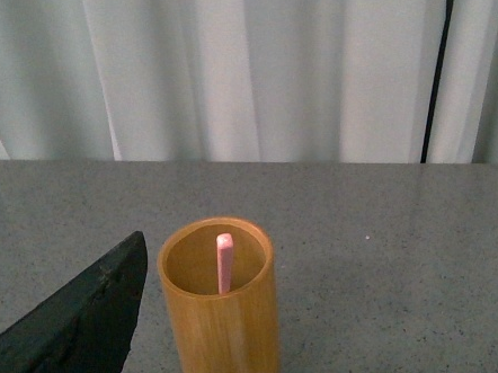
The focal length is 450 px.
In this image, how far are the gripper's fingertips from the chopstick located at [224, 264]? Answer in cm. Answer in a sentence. The gap between the jaw tips and the chopstick located at [224, 264] is about 15.0 cm.
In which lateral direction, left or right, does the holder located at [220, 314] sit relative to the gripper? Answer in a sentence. In this image, the holder located at [220, 314] sits on the gripper's left.
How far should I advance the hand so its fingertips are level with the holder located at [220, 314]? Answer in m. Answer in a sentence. Depth-wise, along the approach, the holder located at [220, 314] lies in front of the fingers by 0.120 m.
